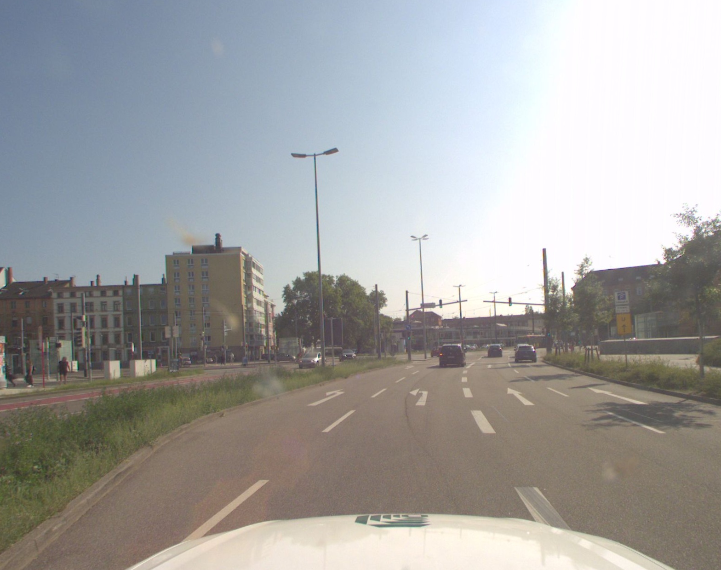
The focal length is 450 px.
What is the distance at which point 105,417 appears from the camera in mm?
8163

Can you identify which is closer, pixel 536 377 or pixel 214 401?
pixel 214 401

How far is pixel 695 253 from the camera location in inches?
503

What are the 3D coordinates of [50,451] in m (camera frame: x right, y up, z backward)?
(-4.35, -2.33, -6.30)

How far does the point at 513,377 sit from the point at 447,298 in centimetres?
2427

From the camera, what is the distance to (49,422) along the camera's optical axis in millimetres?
7468

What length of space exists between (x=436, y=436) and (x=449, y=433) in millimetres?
518

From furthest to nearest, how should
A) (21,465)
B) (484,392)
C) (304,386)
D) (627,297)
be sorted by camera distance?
(627,297) > (304,386) > (484,392) > (21,465)

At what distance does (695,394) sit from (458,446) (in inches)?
373

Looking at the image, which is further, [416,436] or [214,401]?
[214,401]

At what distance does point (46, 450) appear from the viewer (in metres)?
6.32

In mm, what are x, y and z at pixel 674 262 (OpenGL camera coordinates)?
(9356, 651, -12933)

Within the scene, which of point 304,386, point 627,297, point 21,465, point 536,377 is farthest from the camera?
point 536,377

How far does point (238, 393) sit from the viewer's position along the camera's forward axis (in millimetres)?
11960

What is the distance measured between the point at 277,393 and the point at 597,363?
54.7 ft

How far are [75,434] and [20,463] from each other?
1157mm

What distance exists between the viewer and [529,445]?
21.3 feet

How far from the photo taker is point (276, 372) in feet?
58.9

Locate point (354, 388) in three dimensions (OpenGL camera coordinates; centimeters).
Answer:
(-19, -396, -1683)

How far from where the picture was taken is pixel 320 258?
24.8 meters

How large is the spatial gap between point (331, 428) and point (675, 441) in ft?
19.0

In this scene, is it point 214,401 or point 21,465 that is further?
point 214,401

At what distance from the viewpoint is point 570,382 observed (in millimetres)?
17494
